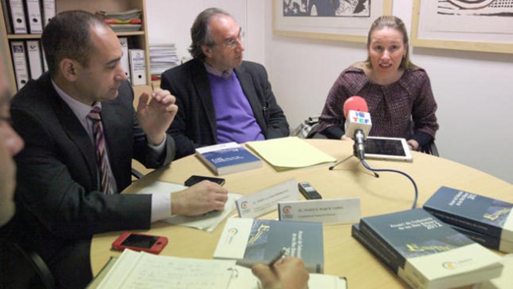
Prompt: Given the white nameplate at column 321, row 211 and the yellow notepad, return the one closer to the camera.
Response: The white nameplate

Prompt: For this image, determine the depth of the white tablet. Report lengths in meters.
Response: Approx. 1.75 m

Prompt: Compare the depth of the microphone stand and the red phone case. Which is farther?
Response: The microphone stand

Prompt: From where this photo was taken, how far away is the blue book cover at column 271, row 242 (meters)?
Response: Approx. 1.16 m

